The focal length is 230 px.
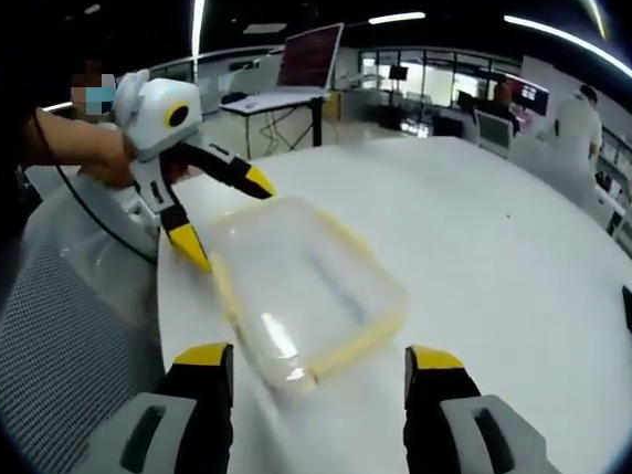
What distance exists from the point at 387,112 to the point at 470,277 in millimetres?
5203

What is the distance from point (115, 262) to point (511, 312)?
479 millimetres

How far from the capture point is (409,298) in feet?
0.73

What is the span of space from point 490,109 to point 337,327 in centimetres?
251.0

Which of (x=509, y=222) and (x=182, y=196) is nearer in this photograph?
(x=509, y=222)

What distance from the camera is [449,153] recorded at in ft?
2.17

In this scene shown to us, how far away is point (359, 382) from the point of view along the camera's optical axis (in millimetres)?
158

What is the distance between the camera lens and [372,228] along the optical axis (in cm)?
31.9

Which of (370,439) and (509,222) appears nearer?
(370,439)

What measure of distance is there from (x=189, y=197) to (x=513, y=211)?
2.250ft

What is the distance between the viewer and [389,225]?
32.4 cm

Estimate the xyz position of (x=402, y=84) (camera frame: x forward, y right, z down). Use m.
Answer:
(4.082, 1.892, -3.360)

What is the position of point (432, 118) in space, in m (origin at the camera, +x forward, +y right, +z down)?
(3.684, 2.231, -2.292)

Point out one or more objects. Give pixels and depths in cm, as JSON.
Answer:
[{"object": "open laptop", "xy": [316, 56], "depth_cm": 56.8}, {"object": "container", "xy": [305, 286], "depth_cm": 24.1}]

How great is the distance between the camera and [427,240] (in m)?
0.30

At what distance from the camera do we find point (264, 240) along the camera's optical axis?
0.30 m

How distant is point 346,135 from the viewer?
3.62m
